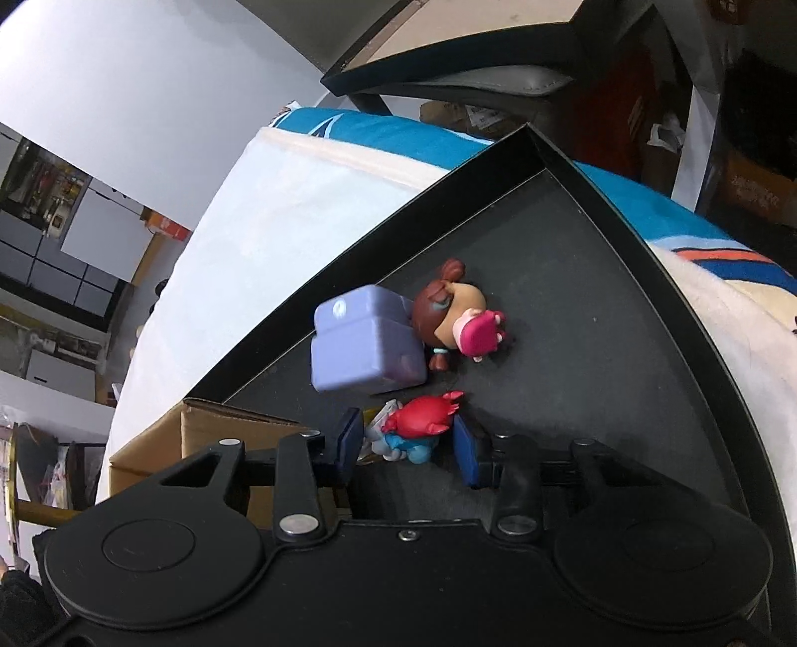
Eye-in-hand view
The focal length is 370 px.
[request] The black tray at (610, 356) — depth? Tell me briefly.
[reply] About 5.5 in.
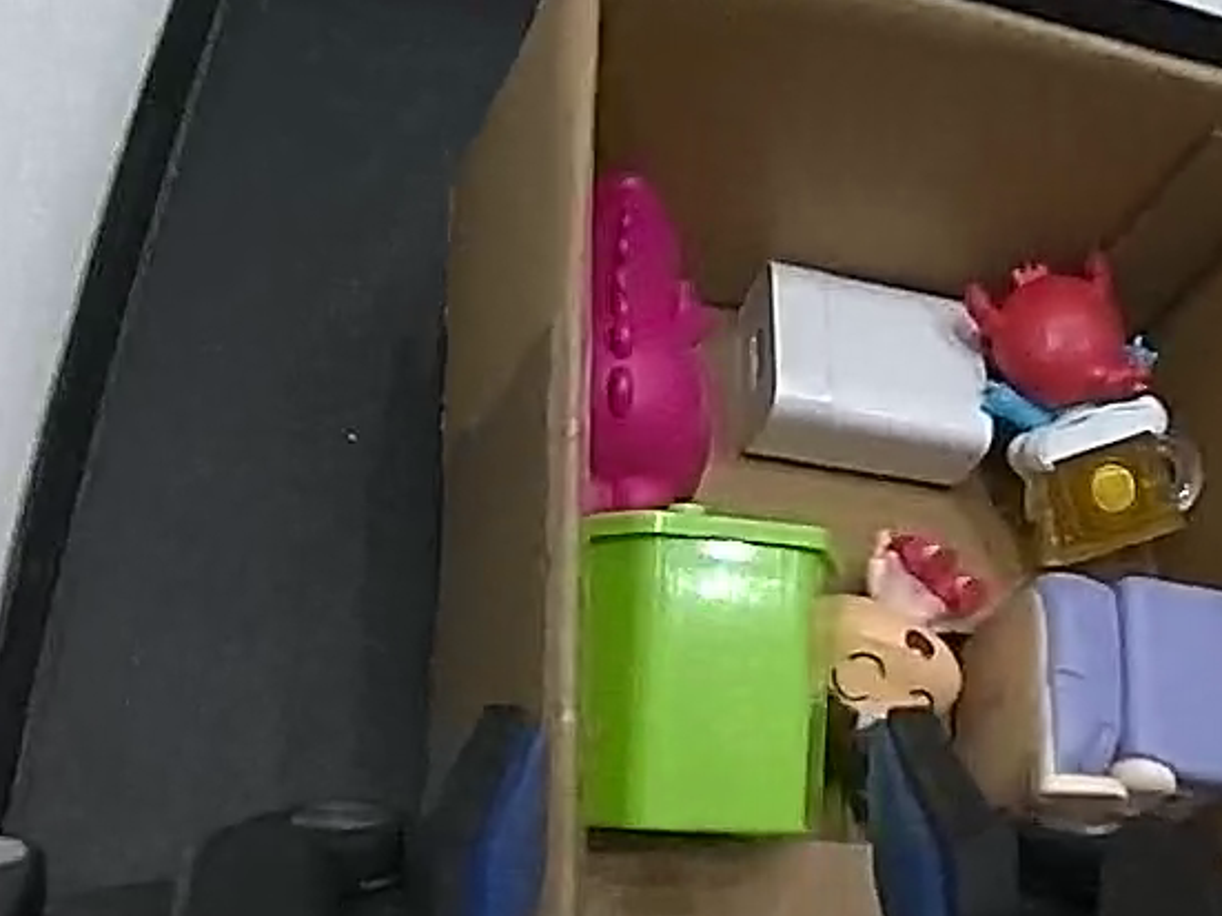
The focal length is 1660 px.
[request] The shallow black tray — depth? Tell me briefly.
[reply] About 11.3 in.
